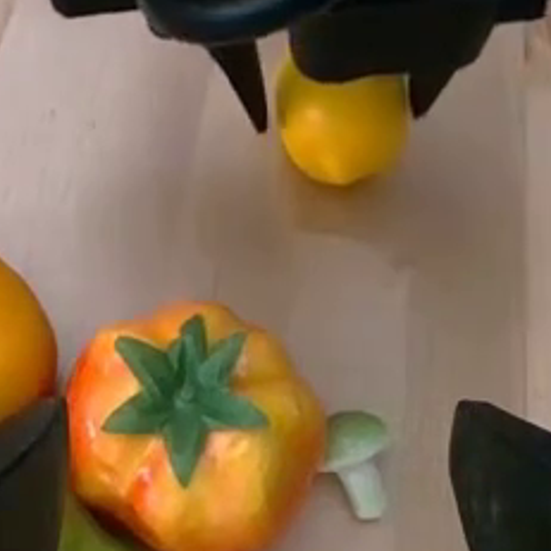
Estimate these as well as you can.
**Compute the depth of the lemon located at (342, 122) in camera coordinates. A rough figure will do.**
Approximately 29 cm.

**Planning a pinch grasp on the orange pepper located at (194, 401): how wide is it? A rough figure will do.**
Approximately 8 cm.

